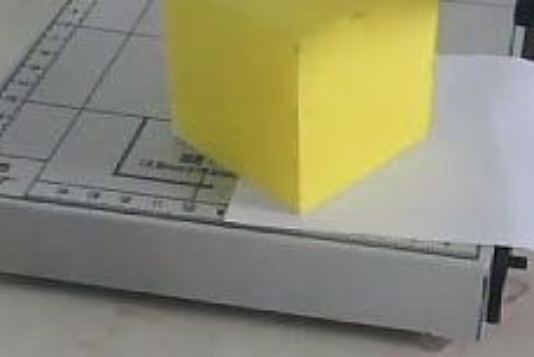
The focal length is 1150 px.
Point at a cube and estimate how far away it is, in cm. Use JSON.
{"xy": [299, 24], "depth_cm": 32.3}
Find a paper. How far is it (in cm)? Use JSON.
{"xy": [528, 157], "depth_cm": 38.0}
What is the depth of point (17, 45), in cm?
49.0
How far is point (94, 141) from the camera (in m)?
0.379
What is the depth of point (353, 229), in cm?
34.8
